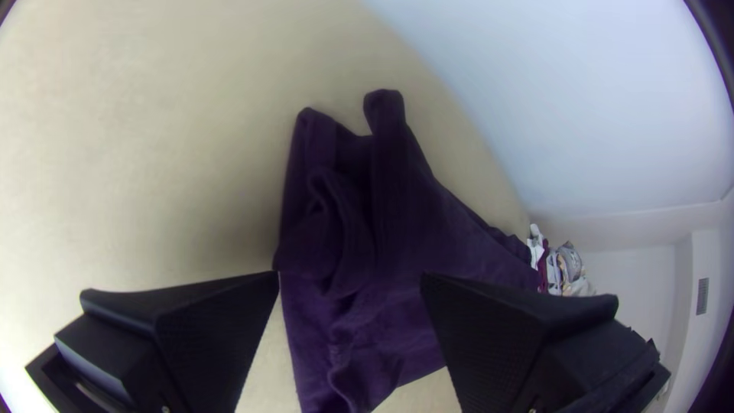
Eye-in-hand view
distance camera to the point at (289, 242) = 0.120 m
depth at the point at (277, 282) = 0.110 m
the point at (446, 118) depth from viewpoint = 0.284 m
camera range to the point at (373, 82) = 0.194 m
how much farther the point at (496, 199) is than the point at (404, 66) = 0.175 m
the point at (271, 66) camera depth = 0.133 m
